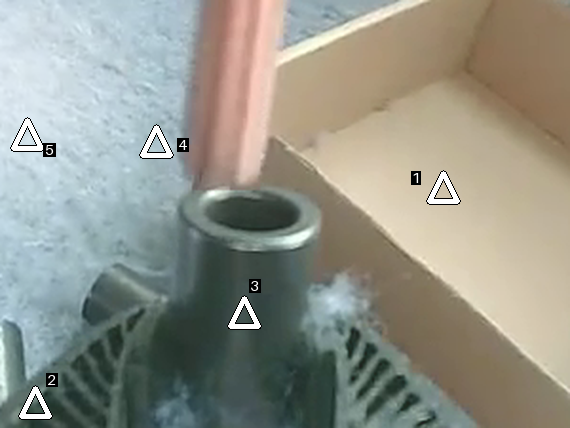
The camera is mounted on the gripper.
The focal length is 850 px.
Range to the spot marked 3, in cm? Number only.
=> 10.6
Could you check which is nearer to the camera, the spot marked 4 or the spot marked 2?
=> spot marked 2
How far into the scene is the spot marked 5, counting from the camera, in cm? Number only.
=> 27.7
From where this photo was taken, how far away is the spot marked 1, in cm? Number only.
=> 30.7
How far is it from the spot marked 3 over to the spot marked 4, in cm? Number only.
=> 19.2
